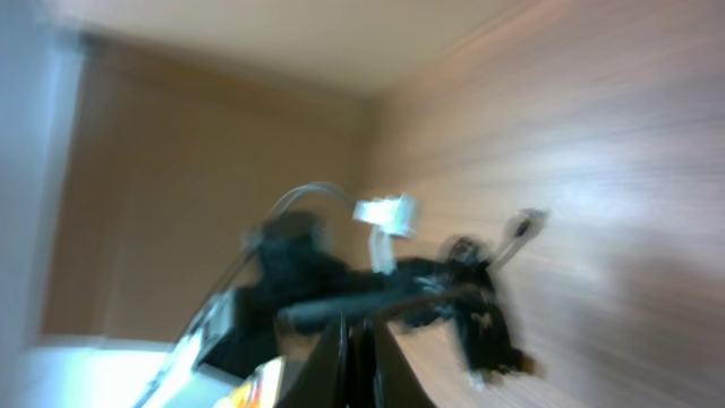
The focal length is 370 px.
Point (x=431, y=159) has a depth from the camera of 78cm.
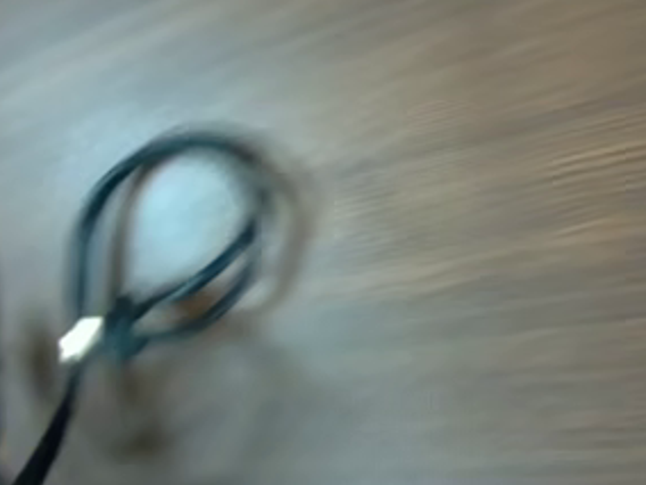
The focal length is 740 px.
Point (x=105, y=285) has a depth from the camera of 36cm.
